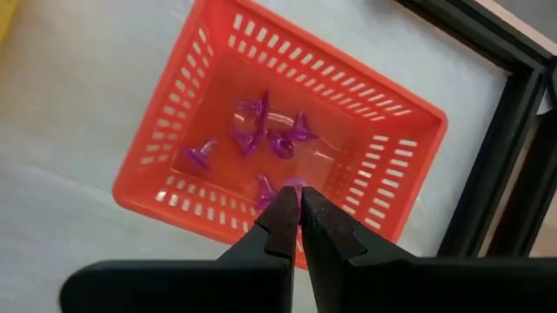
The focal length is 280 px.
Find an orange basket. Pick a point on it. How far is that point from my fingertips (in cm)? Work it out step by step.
Where the fingertips would meet: at (304, 203), depth ≈ 10.9 cm
Orange basket: at (244, 55), depth ≈ 18.2 cm
Forward = object depth − fingertip depth = 18.2 − 10.9 = 7.3 cm
Right of the fingertips ≈ -3.1 cm
Down from the fingertips ≈ -8.3 cm
Total distance = √(forward² + right² + down²) = √(7.3² + (-3.1)² + (-8.3)²) = 11.5 cm
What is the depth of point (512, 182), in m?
0.252
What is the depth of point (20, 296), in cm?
17.4
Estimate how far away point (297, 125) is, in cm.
20.0
